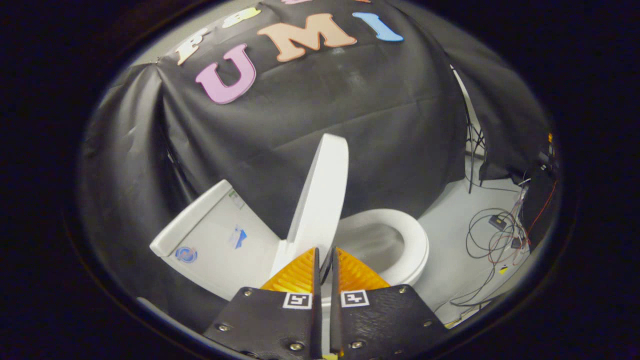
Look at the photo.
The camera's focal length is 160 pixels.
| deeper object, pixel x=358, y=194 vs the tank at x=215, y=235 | Pixel x=358, y=194 |
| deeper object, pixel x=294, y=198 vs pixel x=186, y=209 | Pixel x=294, y=198 |
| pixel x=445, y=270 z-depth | 475mm |
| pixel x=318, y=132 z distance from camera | 635mm |
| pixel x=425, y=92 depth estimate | 518mm |
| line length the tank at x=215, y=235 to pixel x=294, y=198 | 466mm |
